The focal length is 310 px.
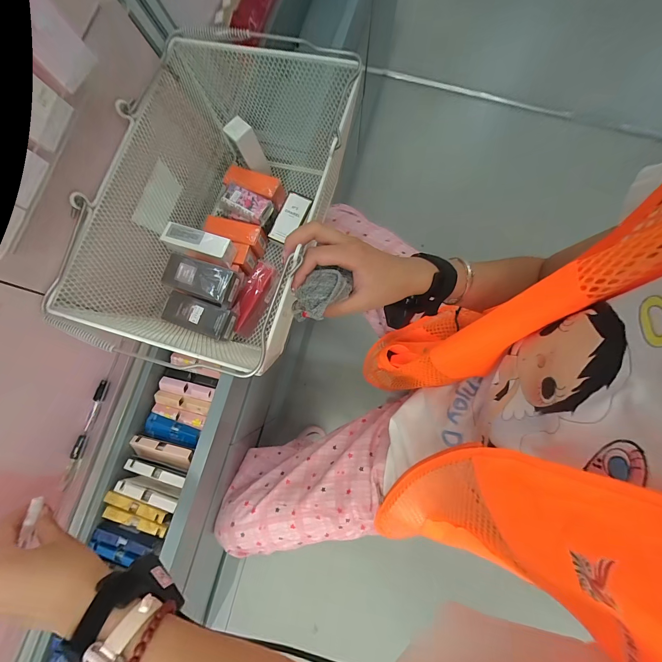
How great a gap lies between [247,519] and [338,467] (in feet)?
0.588

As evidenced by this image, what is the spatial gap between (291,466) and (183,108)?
1.942ft

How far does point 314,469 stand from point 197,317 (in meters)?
0.341

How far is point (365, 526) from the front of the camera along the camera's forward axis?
0.506 metres

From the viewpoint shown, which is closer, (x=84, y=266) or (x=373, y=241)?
(x=84, y=266)

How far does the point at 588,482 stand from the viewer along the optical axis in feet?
0.615

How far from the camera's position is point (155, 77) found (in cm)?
36.4

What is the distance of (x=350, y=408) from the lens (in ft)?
3.855

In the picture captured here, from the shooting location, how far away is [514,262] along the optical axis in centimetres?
39.8

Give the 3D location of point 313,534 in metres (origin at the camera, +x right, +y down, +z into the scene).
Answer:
(-0.030, 0.343, 0.516)

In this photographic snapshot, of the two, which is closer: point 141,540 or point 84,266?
point 84,266

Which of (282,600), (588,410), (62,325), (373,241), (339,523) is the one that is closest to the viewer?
(588,410)

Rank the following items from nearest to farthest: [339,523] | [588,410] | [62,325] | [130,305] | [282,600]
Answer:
[588,410] < [62,325] < [130,305] < [339,523] < [282,600]

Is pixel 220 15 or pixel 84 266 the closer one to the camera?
pixel 84 266

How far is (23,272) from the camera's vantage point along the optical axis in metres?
0.307

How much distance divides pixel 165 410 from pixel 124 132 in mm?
372

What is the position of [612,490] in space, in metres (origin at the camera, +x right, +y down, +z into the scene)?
(0.161, 0.091, 0.175)

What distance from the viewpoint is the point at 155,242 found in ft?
1.353

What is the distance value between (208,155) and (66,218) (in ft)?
0.741

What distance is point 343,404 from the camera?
1174 mm

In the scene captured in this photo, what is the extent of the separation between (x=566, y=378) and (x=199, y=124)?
54.0cm

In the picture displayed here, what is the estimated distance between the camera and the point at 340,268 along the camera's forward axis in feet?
0.989

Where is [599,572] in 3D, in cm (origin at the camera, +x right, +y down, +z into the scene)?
(15.2, 13.7, 17.3)
